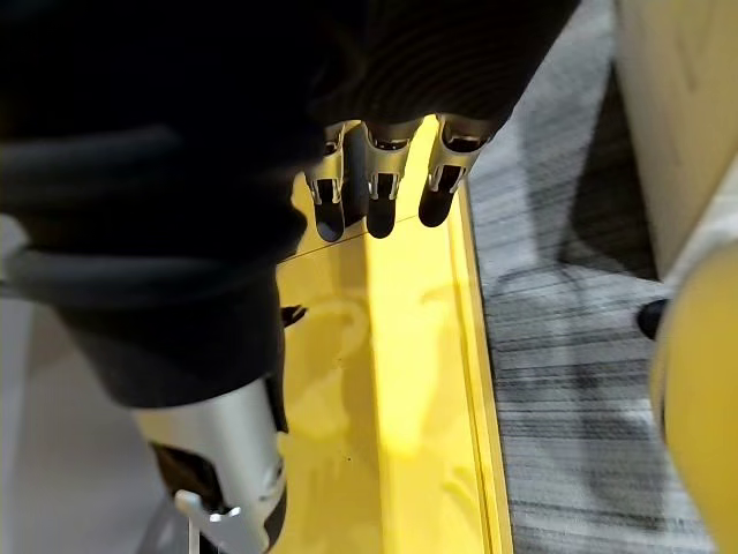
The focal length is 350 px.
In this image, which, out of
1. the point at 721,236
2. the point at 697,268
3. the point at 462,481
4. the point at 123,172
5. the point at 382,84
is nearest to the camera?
the point at 123,172

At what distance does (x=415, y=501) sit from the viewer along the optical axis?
0.401m

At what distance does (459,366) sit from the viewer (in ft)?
1.236

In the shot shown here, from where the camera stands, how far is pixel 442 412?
386 mm

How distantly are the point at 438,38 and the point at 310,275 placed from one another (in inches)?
17.90

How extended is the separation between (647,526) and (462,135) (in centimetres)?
58.7

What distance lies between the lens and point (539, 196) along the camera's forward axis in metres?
0.524

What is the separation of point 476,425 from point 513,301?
219mm

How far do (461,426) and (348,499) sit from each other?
0.186 metres

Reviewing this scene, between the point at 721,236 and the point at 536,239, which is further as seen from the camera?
the point at 536,239

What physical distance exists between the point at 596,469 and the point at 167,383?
587 mm

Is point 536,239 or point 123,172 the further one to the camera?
point 536,239

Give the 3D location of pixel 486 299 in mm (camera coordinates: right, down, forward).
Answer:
(207, 15, 562)

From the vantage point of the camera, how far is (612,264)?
1.529 feet

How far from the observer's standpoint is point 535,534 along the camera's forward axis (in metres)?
0.507

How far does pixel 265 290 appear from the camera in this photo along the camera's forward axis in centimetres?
6.3

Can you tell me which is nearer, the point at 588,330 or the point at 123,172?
the point at 123,172

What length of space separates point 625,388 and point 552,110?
40.7cm

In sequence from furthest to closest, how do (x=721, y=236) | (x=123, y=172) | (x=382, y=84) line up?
(x=721, y=236)
(x=382, y=84)
(x=123, y=172)

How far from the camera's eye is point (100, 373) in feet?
0.200

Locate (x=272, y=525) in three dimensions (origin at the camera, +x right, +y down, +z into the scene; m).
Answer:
(-0.021, 0.057, 0.085)

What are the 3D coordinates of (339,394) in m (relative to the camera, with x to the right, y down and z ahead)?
(-0.024, 0.138, 0.465)

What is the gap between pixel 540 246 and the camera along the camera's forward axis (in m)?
0.518
